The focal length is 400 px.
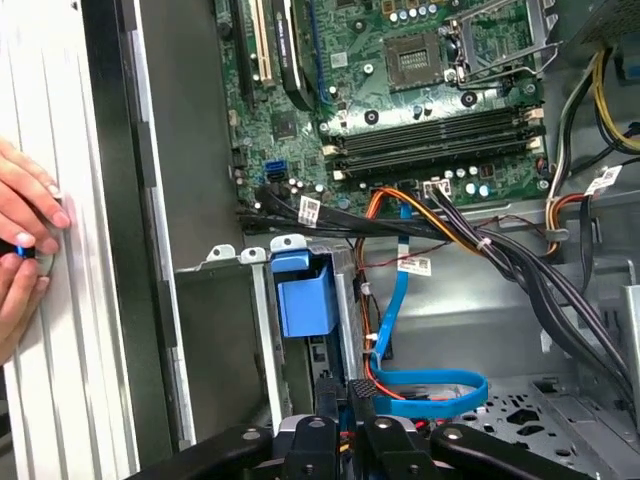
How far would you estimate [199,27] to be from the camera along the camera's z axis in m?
0.301

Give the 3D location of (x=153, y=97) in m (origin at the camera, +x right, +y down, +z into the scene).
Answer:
(-0.084, -0.076, 0.203)

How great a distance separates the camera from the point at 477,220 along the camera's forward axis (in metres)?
0.309

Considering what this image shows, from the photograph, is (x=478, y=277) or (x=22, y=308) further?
(x=22, y=308)

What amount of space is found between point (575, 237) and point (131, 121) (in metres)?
0.273

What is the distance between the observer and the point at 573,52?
27.1 centimetres

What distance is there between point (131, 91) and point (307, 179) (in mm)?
163

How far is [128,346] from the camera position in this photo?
18.4 cm

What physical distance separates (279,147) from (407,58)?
12.3 cm

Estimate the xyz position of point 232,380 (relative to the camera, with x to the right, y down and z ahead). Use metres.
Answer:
(-0.060, 0.096, 0.280)

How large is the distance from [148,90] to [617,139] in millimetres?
286

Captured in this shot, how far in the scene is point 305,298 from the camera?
185 millimetres

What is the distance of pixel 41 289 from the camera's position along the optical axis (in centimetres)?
38.9

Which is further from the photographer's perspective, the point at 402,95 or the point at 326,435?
the point at 402,95

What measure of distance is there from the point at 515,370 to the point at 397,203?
16.4 cm

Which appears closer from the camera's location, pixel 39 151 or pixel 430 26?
pixel 430 26

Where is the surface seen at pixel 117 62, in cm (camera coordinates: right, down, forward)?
(-9.3, -8.5, 18.4)

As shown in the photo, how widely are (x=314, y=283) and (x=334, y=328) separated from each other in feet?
0.088

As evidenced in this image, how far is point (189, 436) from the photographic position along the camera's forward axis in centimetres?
18.7

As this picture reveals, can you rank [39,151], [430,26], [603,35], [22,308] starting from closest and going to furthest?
1. [603,35]
2. [430,26]
3. [22,308]
4. [39,151]

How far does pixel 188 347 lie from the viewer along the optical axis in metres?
0.231

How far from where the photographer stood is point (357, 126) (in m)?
0.320

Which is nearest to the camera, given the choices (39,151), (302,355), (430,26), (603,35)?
(302,355)
